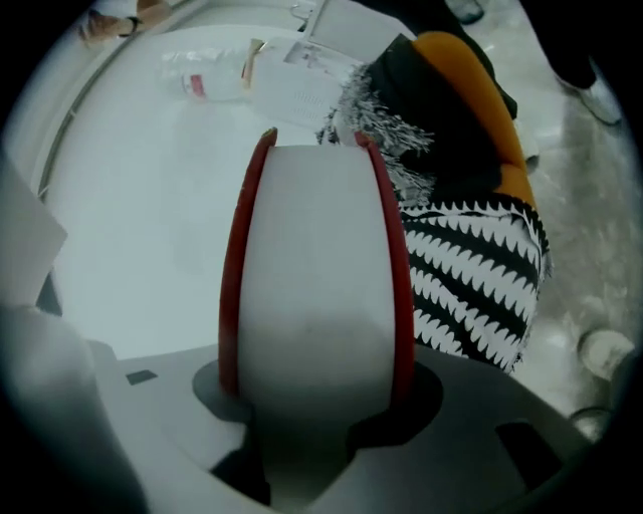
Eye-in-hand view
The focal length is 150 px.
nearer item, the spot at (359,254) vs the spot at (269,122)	spot at (359,254)
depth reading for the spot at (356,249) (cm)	8
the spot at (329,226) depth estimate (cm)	8
